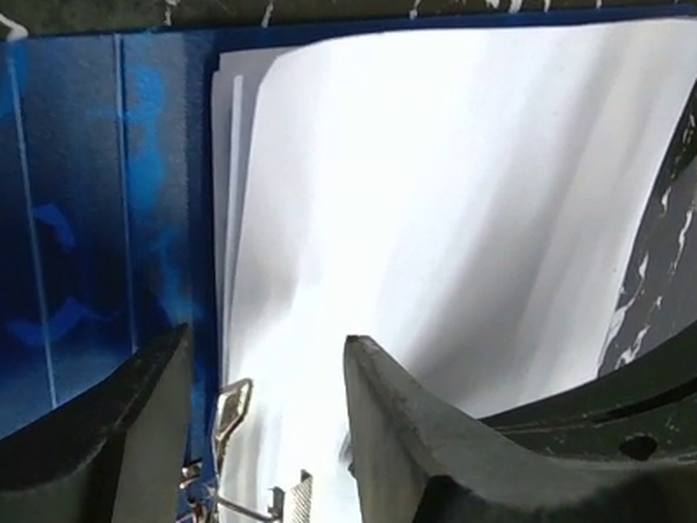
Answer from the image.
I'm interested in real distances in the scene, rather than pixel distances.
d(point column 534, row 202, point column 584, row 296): 3.0 in
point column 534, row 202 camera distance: 9.2 in
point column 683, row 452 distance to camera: 7.3 in
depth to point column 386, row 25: 6.3 in
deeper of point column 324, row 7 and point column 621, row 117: point column 621, row 117
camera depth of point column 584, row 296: 11.5 in
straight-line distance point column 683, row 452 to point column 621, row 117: 4.8 in
